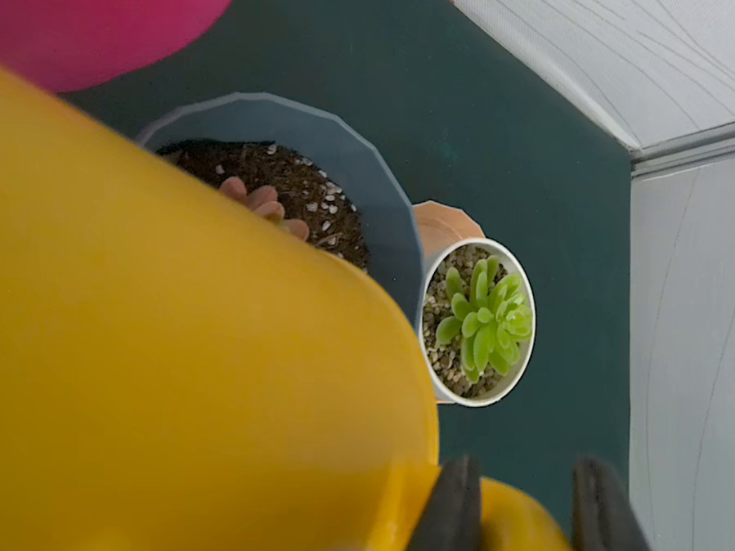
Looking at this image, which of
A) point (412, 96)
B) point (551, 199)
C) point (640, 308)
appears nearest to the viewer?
point (412, 96)

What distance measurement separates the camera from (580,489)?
0.08 metres

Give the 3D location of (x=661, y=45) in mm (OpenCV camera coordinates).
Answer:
(291, -214, 479)

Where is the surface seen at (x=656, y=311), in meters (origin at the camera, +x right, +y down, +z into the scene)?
(0.360, 0.045, 0.638)

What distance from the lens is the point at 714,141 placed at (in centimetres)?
57.8

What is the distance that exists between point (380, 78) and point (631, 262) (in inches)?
17.52

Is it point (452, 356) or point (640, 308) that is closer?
point (452, 356)

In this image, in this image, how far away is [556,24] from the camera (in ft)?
1.62

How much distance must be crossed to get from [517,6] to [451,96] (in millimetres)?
118

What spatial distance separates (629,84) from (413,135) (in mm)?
284

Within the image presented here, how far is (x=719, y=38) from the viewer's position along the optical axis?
449mm

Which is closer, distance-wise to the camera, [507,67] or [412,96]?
[412,96]

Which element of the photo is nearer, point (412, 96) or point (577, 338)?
point (412, 96)

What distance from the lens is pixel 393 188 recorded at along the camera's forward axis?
0.28 m

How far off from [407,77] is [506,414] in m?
0.28

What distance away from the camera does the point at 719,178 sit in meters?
0.60

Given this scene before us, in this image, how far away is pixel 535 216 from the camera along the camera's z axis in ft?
1.72

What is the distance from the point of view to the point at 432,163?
0.45 meters

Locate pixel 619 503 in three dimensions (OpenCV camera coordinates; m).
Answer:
(0.036, 0.030, 0.077)

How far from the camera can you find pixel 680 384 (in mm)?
597

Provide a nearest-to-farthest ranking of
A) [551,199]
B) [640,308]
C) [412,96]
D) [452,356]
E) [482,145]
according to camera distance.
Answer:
[452,356] → [412,96] → [482,145] → [551,199] → [640,308]

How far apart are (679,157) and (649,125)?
2.52 inches

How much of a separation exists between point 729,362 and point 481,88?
393mm
